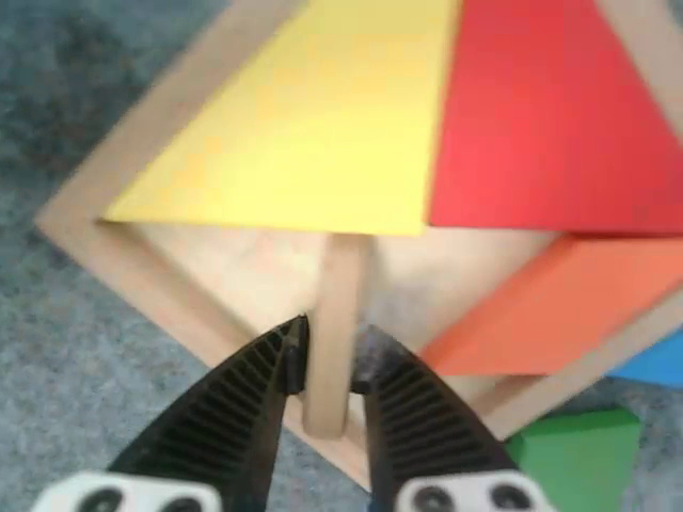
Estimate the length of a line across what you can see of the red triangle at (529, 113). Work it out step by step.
Physical span ≈ 4.4 cm
Edges: (444, 110), (666, 120)
Apparent span = √((666 − 444)² + (120 − 110)²) = 222 px
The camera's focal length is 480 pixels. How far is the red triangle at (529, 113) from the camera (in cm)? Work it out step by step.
Distance = focal length × physical span / apparent span = 480 × 4.4 / 222 = 9.5 cm
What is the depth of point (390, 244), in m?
0.116
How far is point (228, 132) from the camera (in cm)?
9.8
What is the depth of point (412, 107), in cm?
9.6
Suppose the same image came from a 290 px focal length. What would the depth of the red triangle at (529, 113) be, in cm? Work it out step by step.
Distance = focal length × physical span / apparent span = 290 × 4.4 / 222 = 5.7 cm
